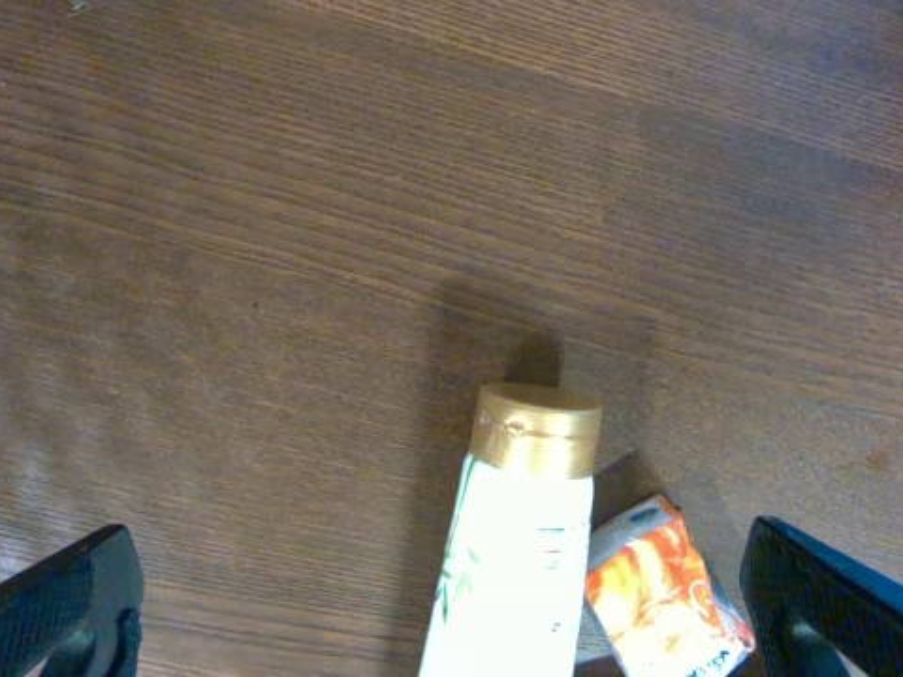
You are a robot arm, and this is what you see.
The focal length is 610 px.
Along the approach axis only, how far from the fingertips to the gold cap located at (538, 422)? 0.110 meters.
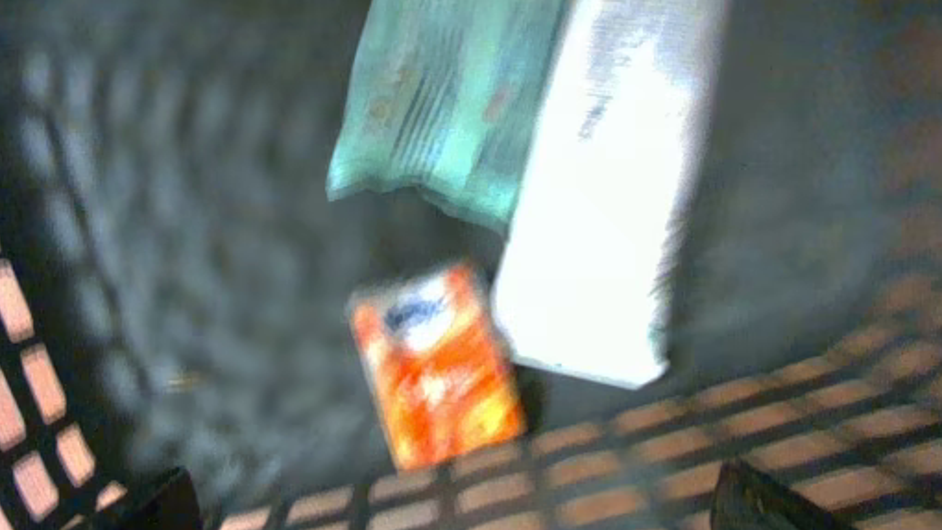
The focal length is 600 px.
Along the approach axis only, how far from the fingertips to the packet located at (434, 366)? 0.122 meters.
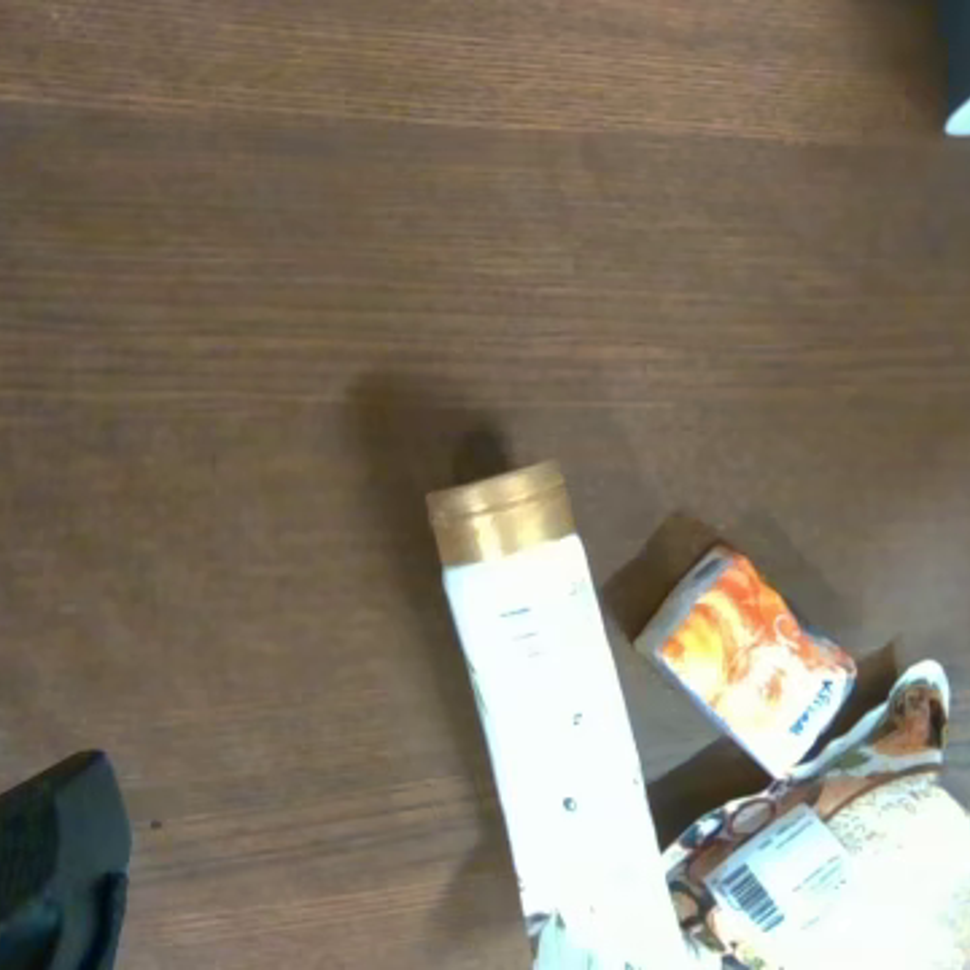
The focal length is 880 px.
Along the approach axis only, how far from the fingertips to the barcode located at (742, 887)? 0.152 meters.
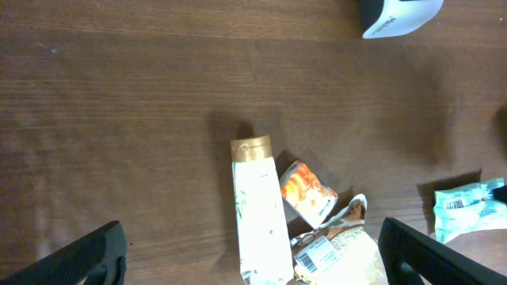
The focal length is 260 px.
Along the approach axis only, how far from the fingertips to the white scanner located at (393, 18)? 0.284 meters.
